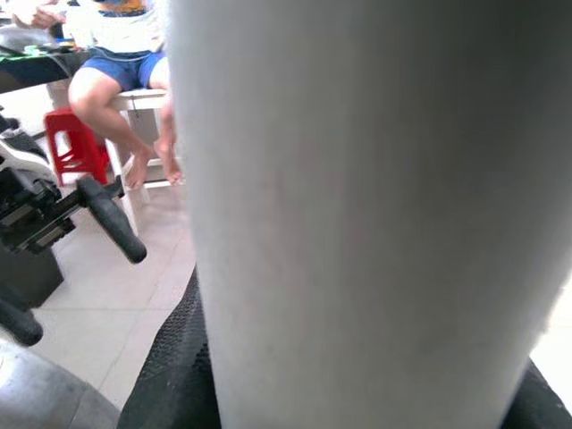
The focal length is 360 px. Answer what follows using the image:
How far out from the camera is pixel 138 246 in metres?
0.292

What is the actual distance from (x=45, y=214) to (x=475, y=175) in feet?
0.958

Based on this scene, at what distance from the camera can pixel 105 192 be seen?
285 mm

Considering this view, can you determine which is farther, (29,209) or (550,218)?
(29,209)

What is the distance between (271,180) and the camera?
49 mm

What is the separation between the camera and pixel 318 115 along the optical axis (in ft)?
0.145

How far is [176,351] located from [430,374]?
0.043 meters

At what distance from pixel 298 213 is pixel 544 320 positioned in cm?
4.6

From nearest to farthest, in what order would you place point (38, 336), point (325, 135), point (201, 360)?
1. point (325, 135)
2. point (201, 360)
3. point (38, 336)

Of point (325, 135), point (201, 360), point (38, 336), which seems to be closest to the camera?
point (325, 135)

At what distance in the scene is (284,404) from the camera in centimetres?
6.2

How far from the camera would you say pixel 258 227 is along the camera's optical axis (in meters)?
0.052

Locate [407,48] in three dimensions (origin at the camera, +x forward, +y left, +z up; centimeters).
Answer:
(4.1, -1.4, 1.8)

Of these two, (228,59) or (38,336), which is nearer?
(228,59)

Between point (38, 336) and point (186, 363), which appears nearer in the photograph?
point (186, 363)

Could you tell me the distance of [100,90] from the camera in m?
1.113

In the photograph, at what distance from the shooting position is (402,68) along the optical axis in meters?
0.041

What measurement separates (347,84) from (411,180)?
0.014 m

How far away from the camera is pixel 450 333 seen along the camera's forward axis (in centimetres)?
5.4

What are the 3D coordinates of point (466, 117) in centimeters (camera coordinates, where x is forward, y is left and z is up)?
(4.2, -2.1, 1.1)

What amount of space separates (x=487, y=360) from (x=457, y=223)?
2.6 centimetres

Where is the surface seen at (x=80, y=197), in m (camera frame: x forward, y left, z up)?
(0.271, 0.155, 0.010)
